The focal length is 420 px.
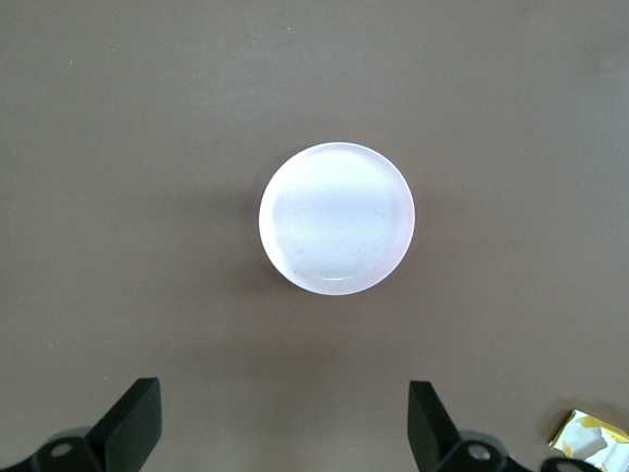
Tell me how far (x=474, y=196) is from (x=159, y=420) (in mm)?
463

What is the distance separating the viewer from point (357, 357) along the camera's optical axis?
571 millimetres

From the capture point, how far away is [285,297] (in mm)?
543

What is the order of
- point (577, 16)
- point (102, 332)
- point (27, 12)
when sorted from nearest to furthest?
point (27, 12), point (577, 16), point (102, 332)

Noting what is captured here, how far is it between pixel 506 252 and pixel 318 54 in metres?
0.340

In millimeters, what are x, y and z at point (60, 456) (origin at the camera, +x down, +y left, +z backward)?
(54, 62, -103)

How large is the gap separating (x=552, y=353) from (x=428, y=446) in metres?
0.561

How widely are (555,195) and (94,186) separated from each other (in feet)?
1.851

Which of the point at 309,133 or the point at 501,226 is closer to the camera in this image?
the point at 309,133

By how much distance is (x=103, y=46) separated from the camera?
0.460m

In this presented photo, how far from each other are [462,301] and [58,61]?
0.561 metres

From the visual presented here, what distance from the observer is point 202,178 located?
501mm

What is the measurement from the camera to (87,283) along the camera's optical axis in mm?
526

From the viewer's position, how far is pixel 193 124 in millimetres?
485

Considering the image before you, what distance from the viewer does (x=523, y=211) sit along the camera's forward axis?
0.531 meters

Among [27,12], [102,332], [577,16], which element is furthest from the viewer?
[102,332]

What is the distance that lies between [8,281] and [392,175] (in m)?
0.489

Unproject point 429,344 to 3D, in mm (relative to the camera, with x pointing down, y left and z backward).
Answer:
(147, -156, -571)

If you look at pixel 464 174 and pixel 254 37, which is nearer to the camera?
pixel 254 37

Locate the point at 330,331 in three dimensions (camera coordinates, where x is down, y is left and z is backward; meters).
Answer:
(0.126, -0.021, -0.559)

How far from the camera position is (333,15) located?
0.465 metres

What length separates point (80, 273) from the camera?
52.2cm
